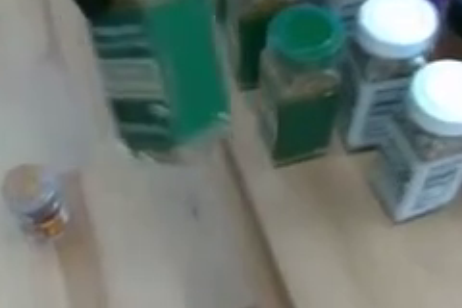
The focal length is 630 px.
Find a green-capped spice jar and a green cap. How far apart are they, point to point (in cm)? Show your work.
Green-capped spice jar: at (303, 77), depth ≈ 37.2 cm
Green cap: at (307, 37), depth ≈ 36.8 cm
Offset across the image ≈ 2.3 cm
Depth offset = 37.2 − 36.8 = 0.4 cm
Straight-line distance = √(offset across the image² + depth offset²) = √(2.3² + 0.4²) = 2.3 cm
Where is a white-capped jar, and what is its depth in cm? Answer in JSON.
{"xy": [436, 141], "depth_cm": 34.8}
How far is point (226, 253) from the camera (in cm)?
47.1
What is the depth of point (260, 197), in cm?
44.1
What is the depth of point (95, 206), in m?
0.498
